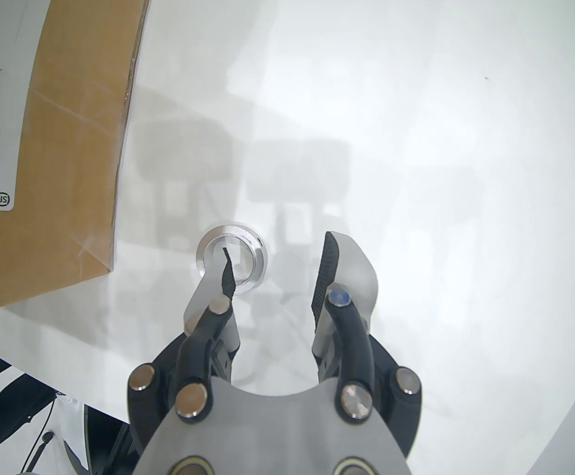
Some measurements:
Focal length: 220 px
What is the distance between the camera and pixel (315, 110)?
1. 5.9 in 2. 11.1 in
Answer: 1
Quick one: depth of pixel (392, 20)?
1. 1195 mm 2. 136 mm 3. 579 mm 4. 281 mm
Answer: 2
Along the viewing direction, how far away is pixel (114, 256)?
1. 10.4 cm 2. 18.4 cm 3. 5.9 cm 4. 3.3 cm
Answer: 2
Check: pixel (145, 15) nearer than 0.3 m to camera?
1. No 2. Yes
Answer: 2
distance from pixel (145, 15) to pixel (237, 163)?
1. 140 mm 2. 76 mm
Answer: 1
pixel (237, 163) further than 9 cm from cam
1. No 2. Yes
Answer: 2
